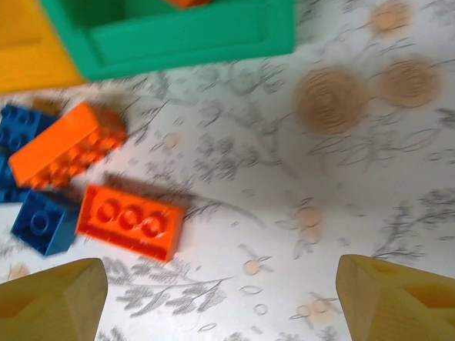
- Which way would you flick the red-orange brick near x=129, y=222, left or right from the camera's view, to widen its gap to the blue brick near x=42, y=222? Format: JSON
- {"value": "right"}
- From the camera's view, if a tape measure were pulled out from the red-orange brick near x=129, y=222 to reach the gripper, which way would it extend, left or right? Format: JSON
- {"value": "right"}
